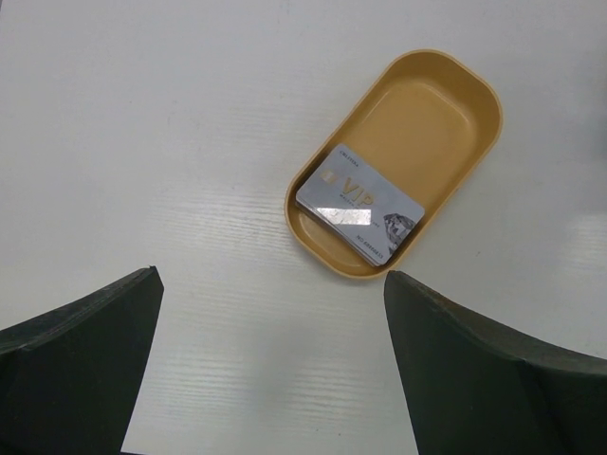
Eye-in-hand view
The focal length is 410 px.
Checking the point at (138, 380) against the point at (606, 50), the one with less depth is the point at (138, 380).
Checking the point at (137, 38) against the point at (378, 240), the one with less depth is the point at (378, 240).
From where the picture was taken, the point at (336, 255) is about 35 centimeters away.
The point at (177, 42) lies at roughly 37 centimeters from the camera.
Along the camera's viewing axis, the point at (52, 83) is 36 centimeters out.
